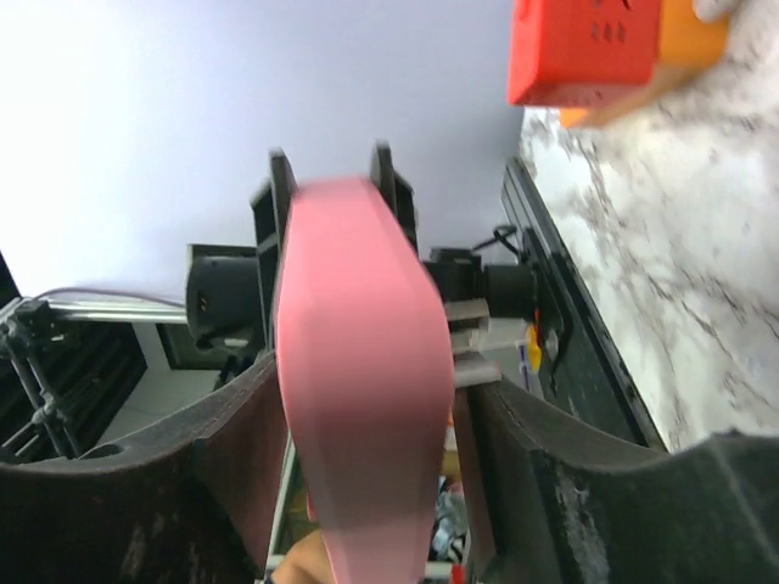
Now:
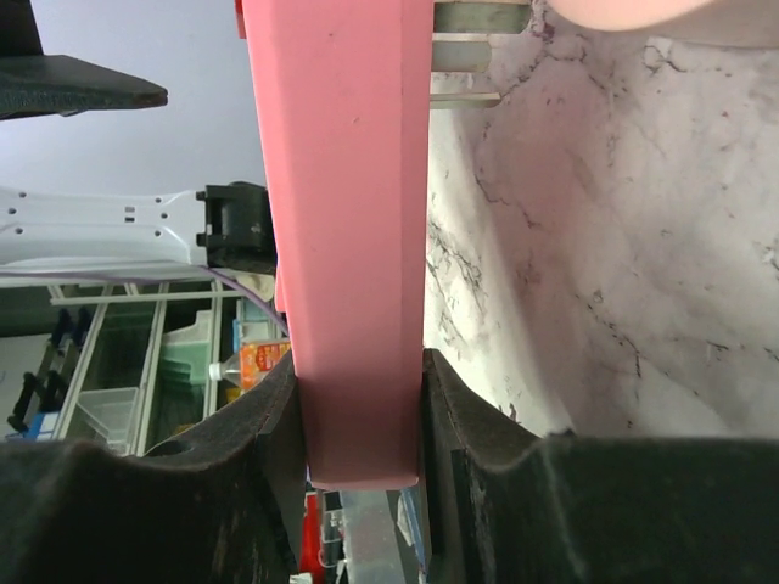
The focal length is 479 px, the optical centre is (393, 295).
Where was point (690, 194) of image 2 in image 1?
out of view
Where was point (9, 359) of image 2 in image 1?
[186, 388]
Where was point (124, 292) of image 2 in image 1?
hidden
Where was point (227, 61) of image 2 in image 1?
[426, 132]
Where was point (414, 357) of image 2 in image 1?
moved
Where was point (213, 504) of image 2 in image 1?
on the gripper
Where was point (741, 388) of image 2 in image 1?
out of view
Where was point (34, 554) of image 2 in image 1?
on the gripper
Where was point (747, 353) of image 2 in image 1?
out of view
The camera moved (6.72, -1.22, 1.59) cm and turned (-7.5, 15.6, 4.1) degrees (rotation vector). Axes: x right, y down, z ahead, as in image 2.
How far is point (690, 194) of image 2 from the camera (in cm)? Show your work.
Same point in image 1: out of view, so can't triangulate
Depth ~ 9.3 cm
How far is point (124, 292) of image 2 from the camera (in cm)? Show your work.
Same point in image 1: hidden, so can't triangulate
Depth ~ 270.4 cm
